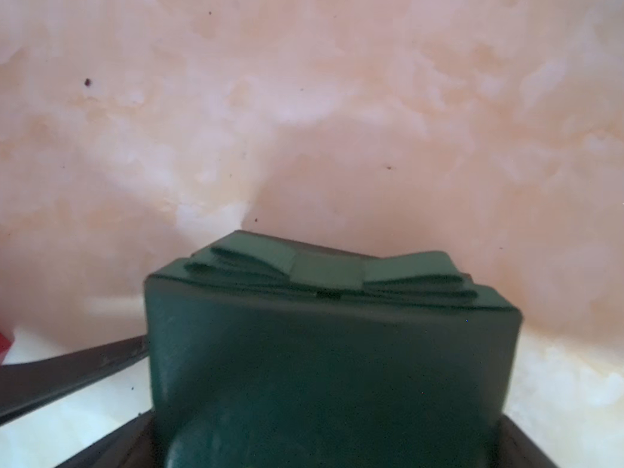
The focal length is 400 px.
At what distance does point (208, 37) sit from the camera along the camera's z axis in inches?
5.25

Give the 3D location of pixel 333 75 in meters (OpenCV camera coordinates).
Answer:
(0.007, -0.048, 0.127)

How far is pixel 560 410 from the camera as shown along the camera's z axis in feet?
0.431

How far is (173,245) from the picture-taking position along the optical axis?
152mm

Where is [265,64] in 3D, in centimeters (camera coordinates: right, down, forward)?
(-1.5, -5.3, 13.1)

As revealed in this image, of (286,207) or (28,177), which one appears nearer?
(286,207)

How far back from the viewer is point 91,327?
0.551 feet

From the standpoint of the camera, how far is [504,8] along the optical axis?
0.369ft

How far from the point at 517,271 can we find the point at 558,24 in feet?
0.225

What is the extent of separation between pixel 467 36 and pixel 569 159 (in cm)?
4.5

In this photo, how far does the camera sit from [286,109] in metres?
0.132

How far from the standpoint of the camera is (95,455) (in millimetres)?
84

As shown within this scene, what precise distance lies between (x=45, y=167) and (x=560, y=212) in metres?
0.185

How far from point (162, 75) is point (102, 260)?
0.072 metres

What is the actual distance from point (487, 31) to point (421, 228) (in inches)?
2.27

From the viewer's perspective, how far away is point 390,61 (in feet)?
0.400

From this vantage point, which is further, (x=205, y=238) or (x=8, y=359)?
(x=8, y=359)

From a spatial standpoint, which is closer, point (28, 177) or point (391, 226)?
point (391, 226)

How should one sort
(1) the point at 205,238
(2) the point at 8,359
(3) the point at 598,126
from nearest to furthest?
(3) the point at 598,126
(1) the point at 205,238
(2) the point at 8,359

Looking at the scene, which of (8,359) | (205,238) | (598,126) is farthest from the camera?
(8,359)

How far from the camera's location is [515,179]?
0.396 feet

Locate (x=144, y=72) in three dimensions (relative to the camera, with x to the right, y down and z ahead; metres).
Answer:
(-0.059, -0.054, 0.141)

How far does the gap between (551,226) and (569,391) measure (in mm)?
51
